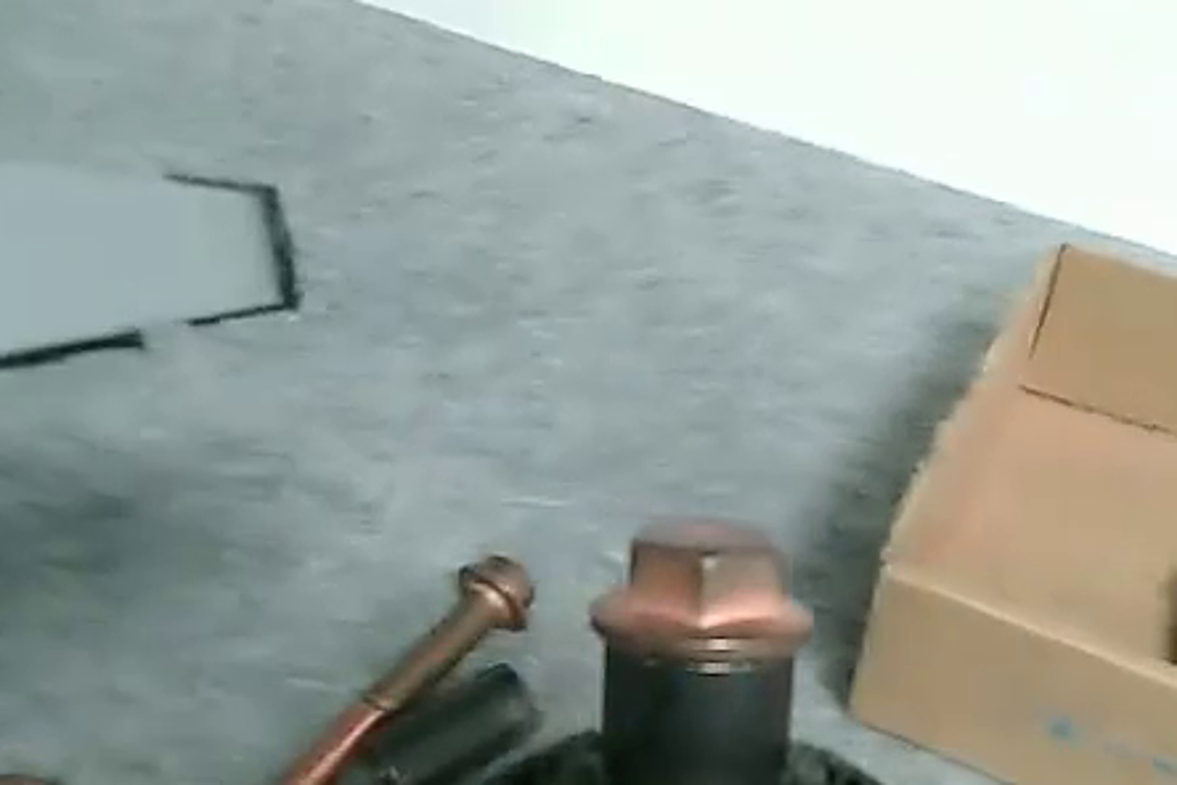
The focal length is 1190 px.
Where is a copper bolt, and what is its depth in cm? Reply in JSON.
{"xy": [497, 592], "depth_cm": 27.7}
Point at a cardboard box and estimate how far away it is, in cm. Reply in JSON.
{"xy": [1157, 428], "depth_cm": 35.9}
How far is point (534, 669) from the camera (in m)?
0.275
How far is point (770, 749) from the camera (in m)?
0.115
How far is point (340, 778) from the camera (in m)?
0.248
